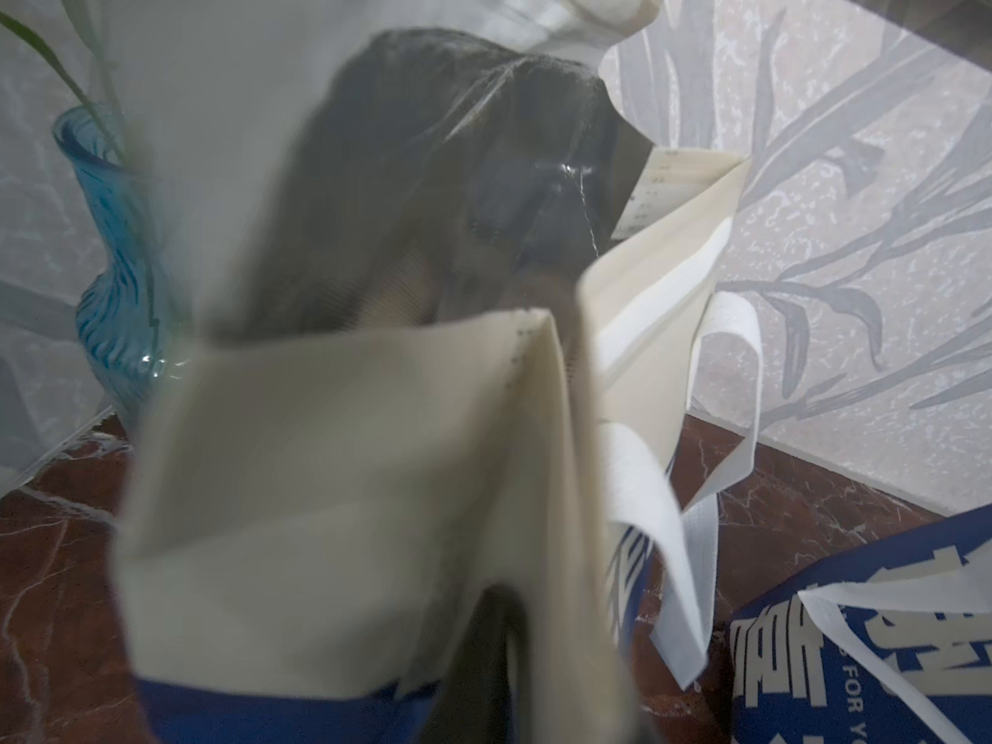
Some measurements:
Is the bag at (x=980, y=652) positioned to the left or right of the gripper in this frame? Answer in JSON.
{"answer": "right"}
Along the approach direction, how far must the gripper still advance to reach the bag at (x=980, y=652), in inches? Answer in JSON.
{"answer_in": 1.7}
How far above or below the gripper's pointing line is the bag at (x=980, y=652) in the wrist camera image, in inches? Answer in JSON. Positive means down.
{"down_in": 3.6}
